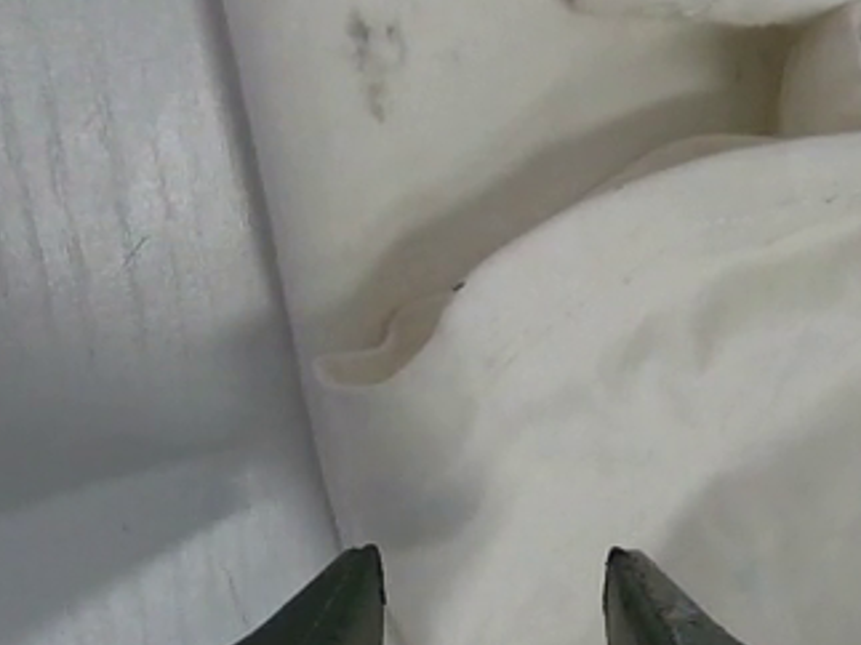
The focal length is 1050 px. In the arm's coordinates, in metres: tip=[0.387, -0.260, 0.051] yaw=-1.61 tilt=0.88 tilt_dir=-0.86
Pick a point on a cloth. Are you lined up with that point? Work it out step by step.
Cloth: pixel (771, 361)
Going straight down, the gripper lands at: (403, 527)
Gap right in the picture ≈ 0.084 m
Gap up in the picture ≈ 0.014 m
Picture right, in the arm's axes = (cos(yaw), sin(yaw)) = (cos(-1.61), sin(-1.61)) = (-0.039, -0.999)
Picture up, in the arm's axes = (-sin(yaw), cos(yaw)) = (0.999, -0.039)
Move = gap right * picture right + gap up * picture up = 0.084 * (-0.039, -0.999) + 0.014 * (0.999, -0.039) = (0.011, -0.084) m
New position = tip + move = (0.387, -0.260) + (0.011, -0.084) = (0.398, -0.344) m
Distance to move = sqrt(0.011^2 + (-0.084)^2) = 0.085 m
Lined up (within 0.02 m)? 0.085 >= 0.02, so no
